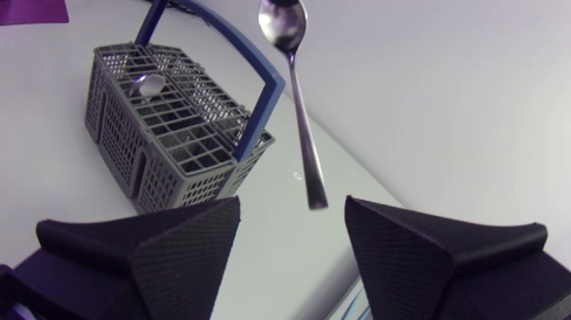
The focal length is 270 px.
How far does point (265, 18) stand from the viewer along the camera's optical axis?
139 millimetres

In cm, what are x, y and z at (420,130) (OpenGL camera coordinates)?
(34.8, 7.1, -62.1)

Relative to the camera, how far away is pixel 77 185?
0.244 m

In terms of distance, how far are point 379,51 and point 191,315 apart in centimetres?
69.9

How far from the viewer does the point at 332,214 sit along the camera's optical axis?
19.09 inches

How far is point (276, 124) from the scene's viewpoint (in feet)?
2.044

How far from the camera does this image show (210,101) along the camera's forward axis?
0.303 meters

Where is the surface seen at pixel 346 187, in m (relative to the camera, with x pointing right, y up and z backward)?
(0.138, -0.063, -0.588)

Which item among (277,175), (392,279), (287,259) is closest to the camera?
(392,279)

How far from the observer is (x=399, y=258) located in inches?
2.68

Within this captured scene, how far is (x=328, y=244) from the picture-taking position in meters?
0.420

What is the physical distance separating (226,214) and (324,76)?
2.243 ft

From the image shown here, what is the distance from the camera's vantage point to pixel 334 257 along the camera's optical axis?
0.403 metres

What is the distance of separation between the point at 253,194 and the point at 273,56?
53.1 cm

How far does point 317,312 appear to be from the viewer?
30.9 centimetres

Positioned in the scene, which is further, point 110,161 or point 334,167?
point 334,167

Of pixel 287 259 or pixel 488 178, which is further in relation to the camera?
pixel 488 178

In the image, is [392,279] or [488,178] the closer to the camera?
[392,279]

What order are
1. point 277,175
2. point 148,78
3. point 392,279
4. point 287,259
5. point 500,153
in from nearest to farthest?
point 392,279 < point 148,78 < point 287,259 < point 277,175 < point 500,153

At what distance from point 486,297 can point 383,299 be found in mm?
48

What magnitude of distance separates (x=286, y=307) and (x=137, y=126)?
263 mm

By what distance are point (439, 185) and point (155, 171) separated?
666 mm

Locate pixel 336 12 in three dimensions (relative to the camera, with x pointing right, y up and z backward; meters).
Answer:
(0.141, 0.411, -0.651)
